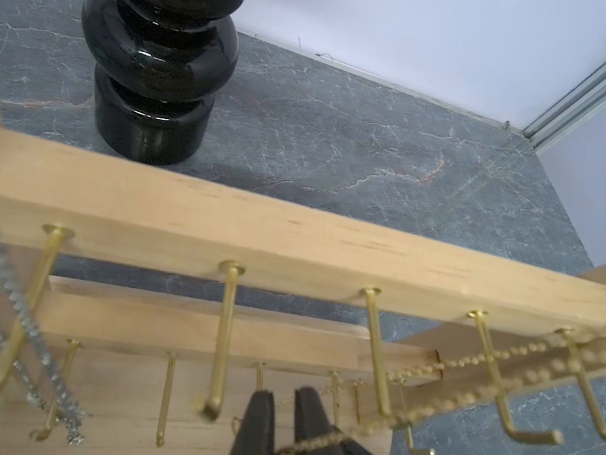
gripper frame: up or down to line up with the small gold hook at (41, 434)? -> down
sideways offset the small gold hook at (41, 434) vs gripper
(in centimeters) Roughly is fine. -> 12 to the left
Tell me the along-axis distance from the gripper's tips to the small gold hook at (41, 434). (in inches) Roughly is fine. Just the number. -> 2
